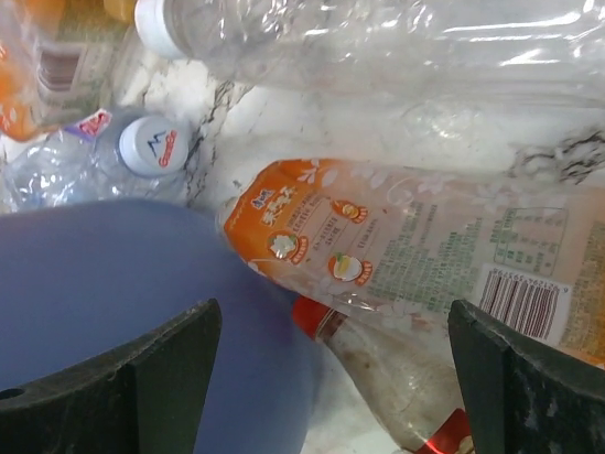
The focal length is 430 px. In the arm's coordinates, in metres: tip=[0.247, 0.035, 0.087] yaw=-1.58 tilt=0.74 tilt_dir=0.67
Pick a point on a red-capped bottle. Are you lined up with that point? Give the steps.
Red-capped bottle: at (410, 391)
Where the gripper would land if lowered vertically: (351, 295)
Gap right in the picture ≈ 0.016 m
Gap up in the picture ≈ -0.050 m
Picture right, in the arm's axes = (cos(yaw), sin(yaw)) = (cos(-1.58), sin(-1.58)) = (-0.009, -1.000)
Picture up, in the arm's axes = (-sin(yaw), cos(yaw)) = (1.000, -0.009)
Move = gap right * picture right + gap up * picture up = 0.016 * (-0.009, -1.000) + (-0.050) * (1.000, -0.009) = (-0.050, -0.016) m
New position = tip + move = (0.247, 0.035) + (-0.050, -0.016) = (0.197, 0.019) m
Length of the move = sqrt((-0.050)^2 + (-0.016)^2) = 0.052 m
Lined up (within 0.02 m)? 0.052 >= 0.02, so no
